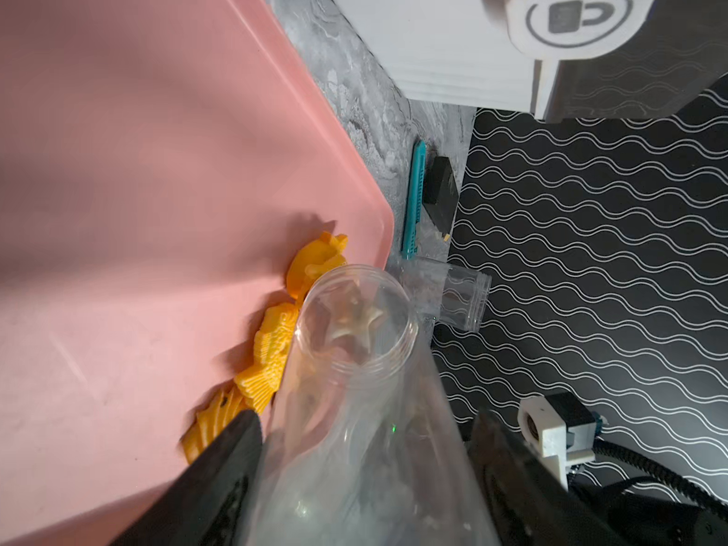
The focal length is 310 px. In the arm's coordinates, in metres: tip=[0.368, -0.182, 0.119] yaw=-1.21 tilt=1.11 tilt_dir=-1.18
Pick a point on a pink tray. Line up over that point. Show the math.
Pink tray: pixel (123, 182)
Going straight down, the gripper lands at: (163, 330)
Error right in the picture ≈ 0.003 m
Error up in the picture ≈ 0.061 m
Picture right, in the arm's axes = (cos(yaw), sin(yaw)) = (cos(-1.21), sin(-1.21)) = (0.353, -0.936)
Picture up, in the arm's axes = (-sin(yaw), cos(yaw)) = (0.936, 0.353)
Move = error right × picture right + error up × picture up = 0.003 × (0.353, -0.936) + 0.061 × (0.936, 0.353) = (0.058, 0.019) m
Goal = tip + move = (0.368, -0.182) + (0.058, 0.019) = (0.426, -0.163) m
Length of the move = √(0.058² + 0.019²) = 0.061 m
Lined up to begin with (within 0.02 m)? 0.061 ≥ 0.02, so no
